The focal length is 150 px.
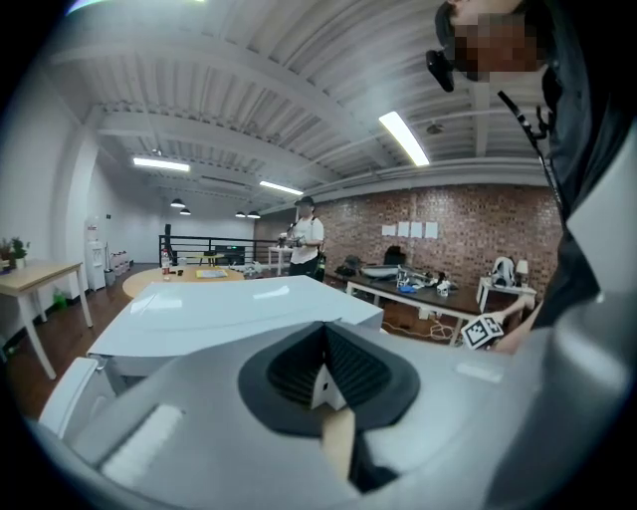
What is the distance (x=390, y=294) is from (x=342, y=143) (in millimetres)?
2634

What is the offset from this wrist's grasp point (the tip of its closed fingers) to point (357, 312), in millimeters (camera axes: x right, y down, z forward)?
(56, 53, 134)

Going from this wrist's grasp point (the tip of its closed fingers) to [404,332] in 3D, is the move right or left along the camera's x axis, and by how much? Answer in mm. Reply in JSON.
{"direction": "right", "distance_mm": 1006}

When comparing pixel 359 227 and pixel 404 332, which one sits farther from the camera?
pixel 359 227

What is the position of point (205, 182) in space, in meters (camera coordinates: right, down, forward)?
(-3.264, -1.923, 3.448)

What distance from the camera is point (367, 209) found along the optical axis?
10.766 ft

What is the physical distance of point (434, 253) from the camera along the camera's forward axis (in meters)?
2.249

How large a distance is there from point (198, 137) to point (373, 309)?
9.898ft

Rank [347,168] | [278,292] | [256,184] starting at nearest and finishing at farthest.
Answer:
[278,292]
[347,168]
[256,184]

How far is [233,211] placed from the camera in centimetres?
458.9

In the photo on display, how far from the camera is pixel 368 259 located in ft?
10.628

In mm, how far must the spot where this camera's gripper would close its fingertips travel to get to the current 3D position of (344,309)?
160

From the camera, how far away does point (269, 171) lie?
3673 millimetres

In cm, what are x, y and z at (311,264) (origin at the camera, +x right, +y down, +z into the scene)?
(-11.3, 17.0, 179.4)

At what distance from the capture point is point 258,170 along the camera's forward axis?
3612mm

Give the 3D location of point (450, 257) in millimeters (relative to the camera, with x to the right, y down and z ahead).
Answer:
(2175, 121, 2055)

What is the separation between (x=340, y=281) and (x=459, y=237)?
2.617 meters

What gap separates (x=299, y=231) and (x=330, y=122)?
1.414m

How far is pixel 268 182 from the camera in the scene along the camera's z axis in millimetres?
3146

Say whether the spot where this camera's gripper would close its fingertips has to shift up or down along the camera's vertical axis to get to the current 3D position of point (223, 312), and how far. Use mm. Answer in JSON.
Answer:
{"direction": "down", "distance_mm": 43}

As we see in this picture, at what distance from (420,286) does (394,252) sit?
161.9 centimetres

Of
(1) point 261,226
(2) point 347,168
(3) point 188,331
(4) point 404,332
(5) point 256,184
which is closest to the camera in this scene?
(3) point 188,331

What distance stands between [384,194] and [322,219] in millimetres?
1902

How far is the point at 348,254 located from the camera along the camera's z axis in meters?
3.640

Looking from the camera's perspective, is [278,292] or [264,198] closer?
[278,292]

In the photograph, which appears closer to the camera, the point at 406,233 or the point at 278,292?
the point at 278,292

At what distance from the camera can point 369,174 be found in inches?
105.71
